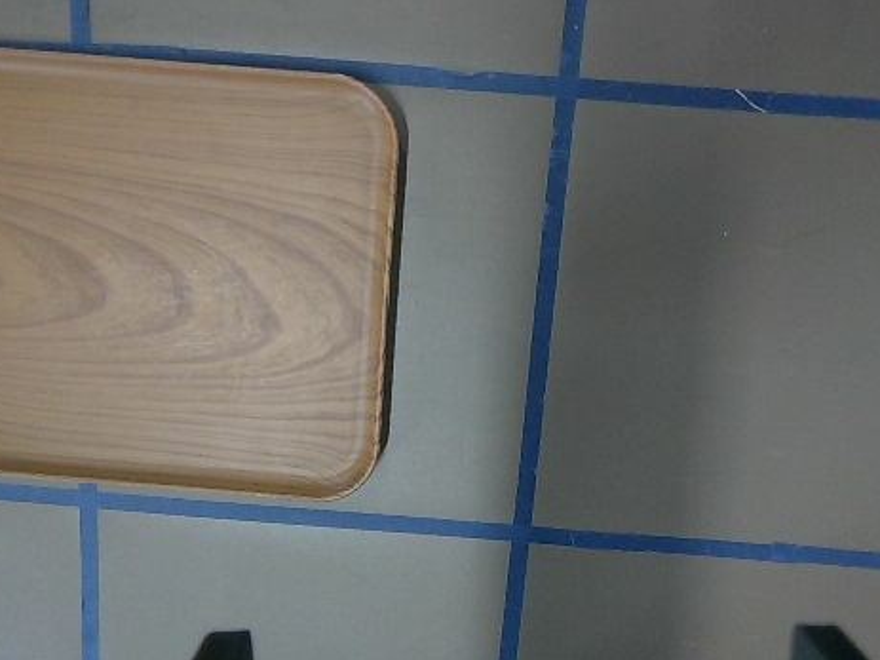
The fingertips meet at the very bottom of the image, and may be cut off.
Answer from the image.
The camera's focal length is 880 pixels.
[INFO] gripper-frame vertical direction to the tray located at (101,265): up
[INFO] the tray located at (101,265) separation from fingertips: 373mm
